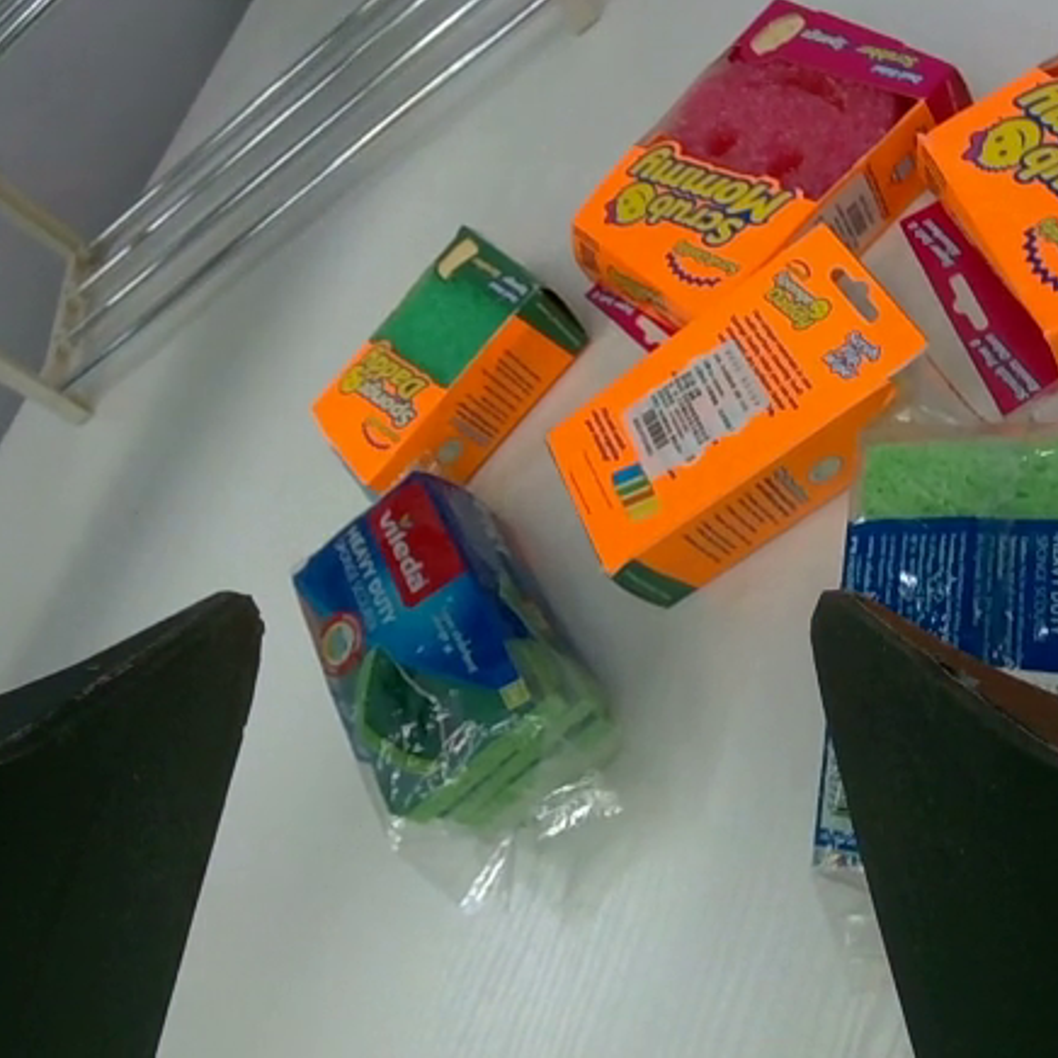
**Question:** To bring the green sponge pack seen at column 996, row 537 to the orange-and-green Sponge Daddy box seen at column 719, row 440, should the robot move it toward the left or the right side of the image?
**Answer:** left

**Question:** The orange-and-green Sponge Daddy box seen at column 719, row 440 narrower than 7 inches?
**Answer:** yep

